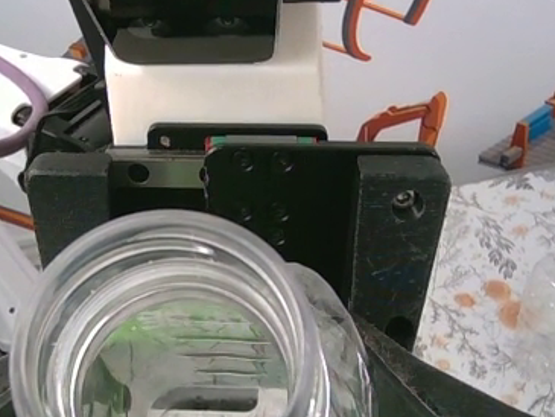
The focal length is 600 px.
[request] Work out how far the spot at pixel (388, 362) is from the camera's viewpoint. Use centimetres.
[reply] 10.6
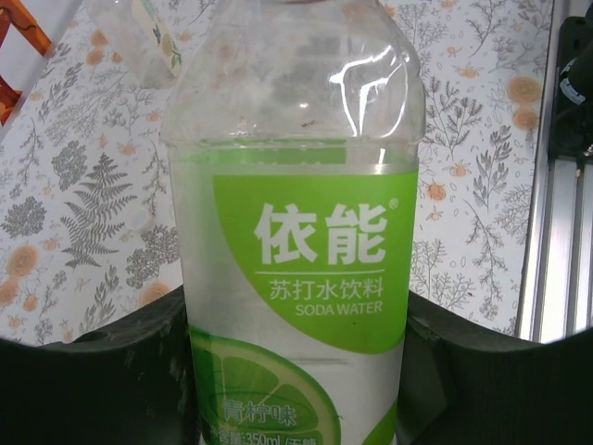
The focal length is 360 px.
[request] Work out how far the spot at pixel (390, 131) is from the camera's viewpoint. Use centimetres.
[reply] 6.9
